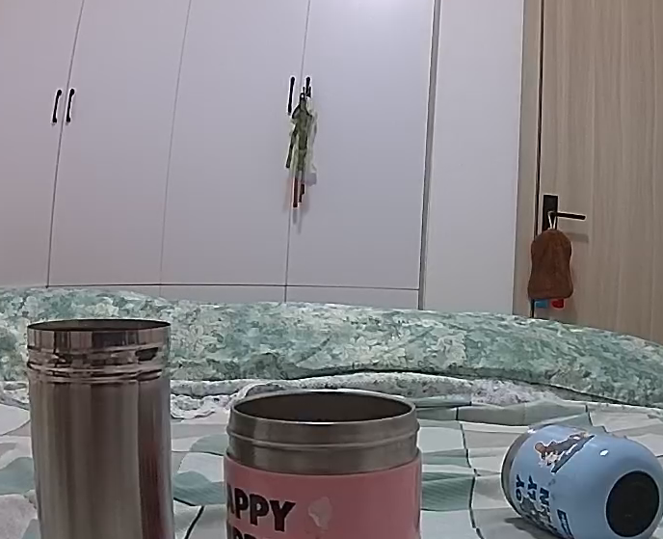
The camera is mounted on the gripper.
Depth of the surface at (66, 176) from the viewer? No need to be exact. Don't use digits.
Two hundred forty-seven centimetres.
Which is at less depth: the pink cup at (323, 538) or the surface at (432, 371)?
The pink cup at (323, 538).
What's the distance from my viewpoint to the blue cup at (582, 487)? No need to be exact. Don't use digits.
Forty-four centimetres.
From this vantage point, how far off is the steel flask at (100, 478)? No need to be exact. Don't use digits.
Twenty-seven centimetres.
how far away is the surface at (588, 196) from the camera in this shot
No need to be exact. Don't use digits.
Two hundred thirty-five centimetres.
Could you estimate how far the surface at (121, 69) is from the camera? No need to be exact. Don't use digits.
Two hundred forty-nine centimetres.
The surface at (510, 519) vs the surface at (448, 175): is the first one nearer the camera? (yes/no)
Yes.
